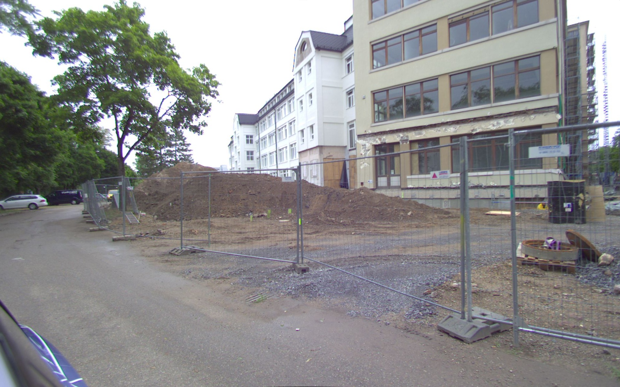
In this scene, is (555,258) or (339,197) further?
(339,197)

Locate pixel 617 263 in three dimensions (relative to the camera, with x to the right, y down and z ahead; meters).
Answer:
(4.57, 1.01, 4.72)

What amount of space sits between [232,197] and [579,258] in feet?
49.1

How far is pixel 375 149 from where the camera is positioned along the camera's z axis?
26182 mm

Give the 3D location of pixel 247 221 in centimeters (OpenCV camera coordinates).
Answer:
(-268, 132, 1493)

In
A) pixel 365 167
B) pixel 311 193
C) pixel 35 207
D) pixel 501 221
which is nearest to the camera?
pixel 501 221

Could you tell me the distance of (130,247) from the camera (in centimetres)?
938

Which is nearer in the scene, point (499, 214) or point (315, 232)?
point (315, 232)

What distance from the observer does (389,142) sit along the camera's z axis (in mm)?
24948

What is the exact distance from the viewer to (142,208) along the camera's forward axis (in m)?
21.2

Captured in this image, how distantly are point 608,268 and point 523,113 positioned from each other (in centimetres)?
1820

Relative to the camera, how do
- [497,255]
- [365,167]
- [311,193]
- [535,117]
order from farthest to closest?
[365,167] → [535,117] → [311,193] → [497,255]

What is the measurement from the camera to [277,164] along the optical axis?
64043 mm

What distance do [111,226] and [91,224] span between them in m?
1.60

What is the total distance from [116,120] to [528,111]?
78.1ft

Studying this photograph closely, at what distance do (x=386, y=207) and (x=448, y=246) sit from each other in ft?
21.1

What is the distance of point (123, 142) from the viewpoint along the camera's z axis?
17923mm

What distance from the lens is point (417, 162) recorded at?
2405 centimetres

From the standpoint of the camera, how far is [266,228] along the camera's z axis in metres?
12.4

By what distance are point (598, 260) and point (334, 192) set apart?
11977mm

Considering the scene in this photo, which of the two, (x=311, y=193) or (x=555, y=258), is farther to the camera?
(x=311, y=193)

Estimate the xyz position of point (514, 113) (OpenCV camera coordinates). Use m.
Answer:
(12.93, -4.75, 19.91)

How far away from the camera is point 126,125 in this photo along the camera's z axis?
1818 centimetres
